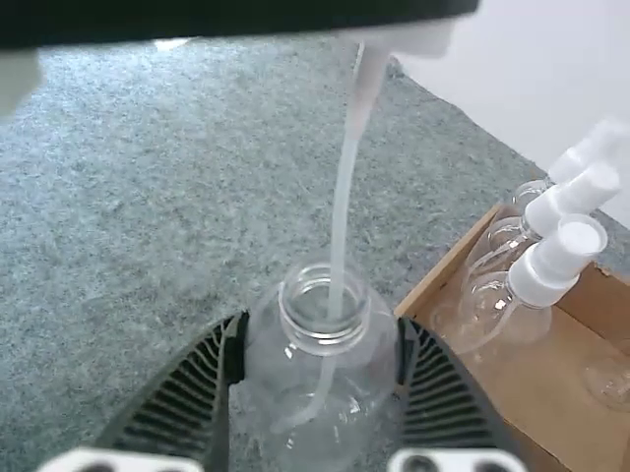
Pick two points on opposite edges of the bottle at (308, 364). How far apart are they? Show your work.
Actual span ~ 4.4 cm
Opposite edges: (245, 364), (395, 364)
Apparent span = 395 - 245 = 150 px
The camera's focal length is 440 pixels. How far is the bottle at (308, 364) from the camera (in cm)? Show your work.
Depth = focal length * actual span / apparent span = 440 * 4.4 / 150 = 12.9 cm
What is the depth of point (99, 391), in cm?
22.7
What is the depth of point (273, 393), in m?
0.132
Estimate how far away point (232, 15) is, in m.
0.085
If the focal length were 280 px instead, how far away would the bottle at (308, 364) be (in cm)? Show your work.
Depth = focal length * actual span / apparent span = 280 * 4.4 / 150 = 8.2 cm
